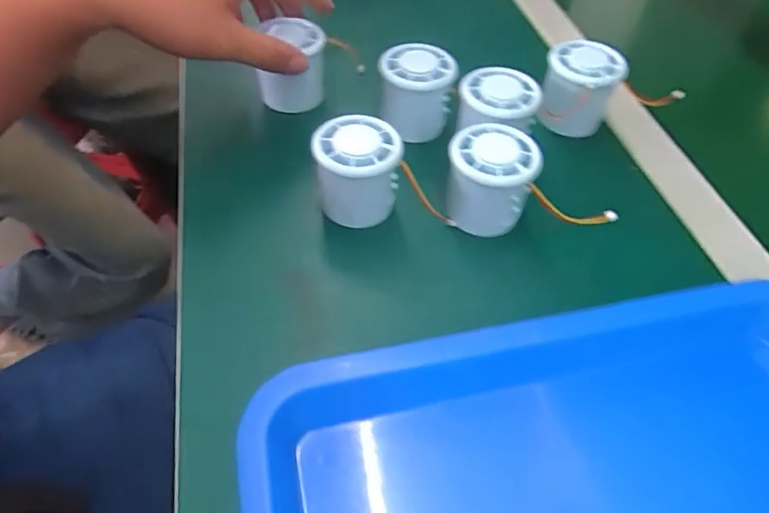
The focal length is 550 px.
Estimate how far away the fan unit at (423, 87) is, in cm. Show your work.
Edges: (417, 42), (417, 143)
Physical span ≈ 8.1 cm
Span in the image = 143 - 42 = 101 px
Depth = focal length * physical span / span in the image = 550 * 8.1 / 101 = 44.1 cm
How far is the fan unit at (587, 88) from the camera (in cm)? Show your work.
Edges: (582, 39), (582, 138)
Physical span ≈ 8.0 cm
Span in the image = 138 - 39 = 99 px
Depth = focal length * physical span / span in the image = 550 * 8.0 / 99 = 44.4 cm
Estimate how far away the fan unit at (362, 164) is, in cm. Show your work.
Edges: (357, 114), (357, 229)
Physical span ≈ 7.8 cm
Span in the image = 229 - 114 = 115 px
Depth = focal length * physical span / span in the image = 550 * 7.8 / 115 = 37.3 cm
